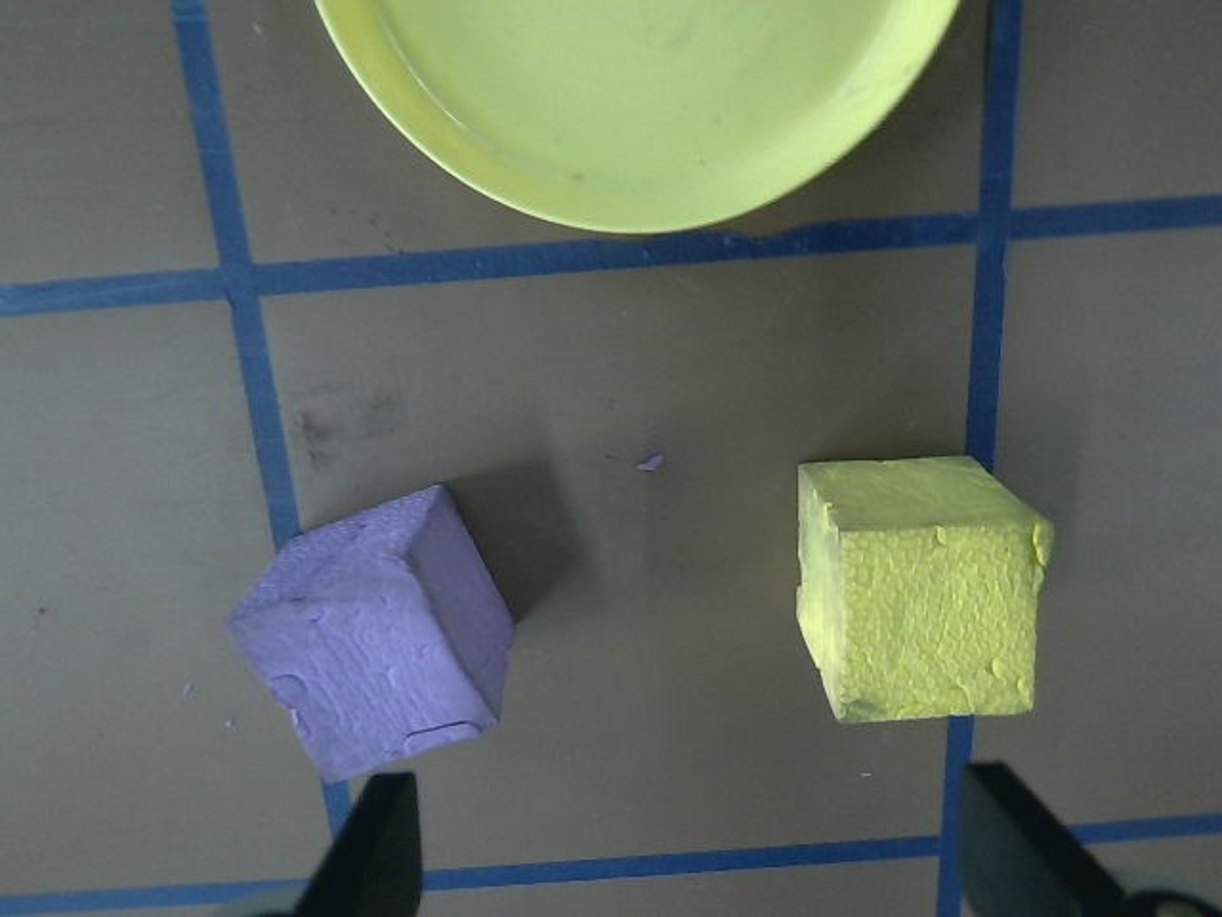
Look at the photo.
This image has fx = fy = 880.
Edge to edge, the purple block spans 7.5 centimetres.
